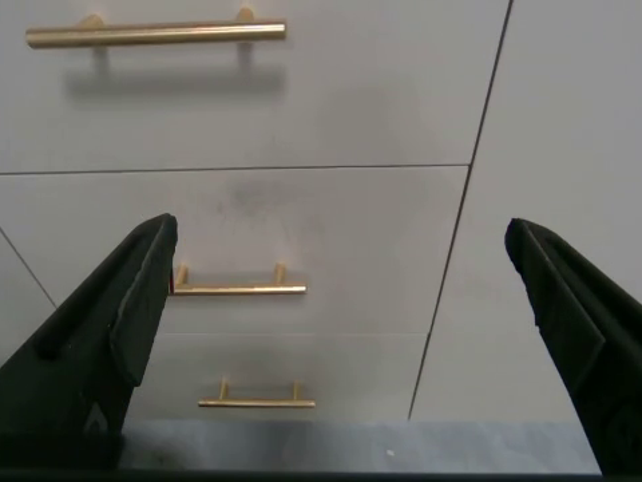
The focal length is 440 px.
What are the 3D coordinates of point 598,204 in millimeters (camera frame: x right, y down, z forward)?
(229, -30, 362)

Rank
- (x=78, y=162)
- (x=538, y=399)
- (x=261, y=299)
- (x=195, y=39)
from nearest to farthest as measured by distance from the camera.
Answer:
(x=195, y=39) < (x=78, y=162) < (x=261, y=299) < (x=538, y=399)

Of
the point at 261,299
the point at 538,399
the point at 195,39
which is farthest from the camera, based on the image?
the point at 538,399

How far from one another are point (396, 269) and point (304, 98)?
0.194 metres

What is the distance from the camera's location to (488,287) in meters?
0.436

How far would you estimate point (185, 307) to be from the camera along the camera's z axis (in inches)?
17.69

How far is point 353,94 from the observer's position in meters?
0.288

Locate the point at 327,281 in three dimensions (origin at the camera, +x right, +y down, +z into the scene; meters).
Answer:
(0.005, 0.040, 0.426)

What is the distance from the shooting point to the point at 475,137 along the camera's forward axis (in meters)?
0.314

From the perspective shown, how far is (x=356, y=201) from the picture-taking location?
13.88 inches

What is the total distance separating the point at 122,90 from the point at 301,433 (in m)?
0.602

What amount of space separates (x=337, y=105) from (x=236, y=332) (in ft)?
0.964

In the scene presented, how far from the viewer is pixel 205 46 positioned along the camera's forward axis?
0.860 feet

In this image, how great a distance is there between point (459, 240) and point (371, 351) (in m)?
0.196

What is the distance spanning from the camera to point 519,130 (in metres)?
0.311

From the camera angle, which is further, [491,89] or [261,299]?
[261,299]

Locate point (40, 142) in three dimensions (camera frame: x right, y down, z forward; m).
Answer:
(-0.202, -0.071, 0.307)

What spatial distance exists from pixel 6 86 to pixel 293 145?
0.191 meters

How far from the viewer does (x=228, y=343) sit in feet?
1.647

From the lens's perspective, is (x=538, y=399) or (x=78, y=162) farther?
(x=538, y=399)

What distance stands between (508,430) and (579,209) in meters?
0.472

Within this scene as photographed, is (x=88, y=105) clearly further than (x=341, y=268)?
No

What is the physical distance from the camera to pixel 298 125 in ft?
0.994
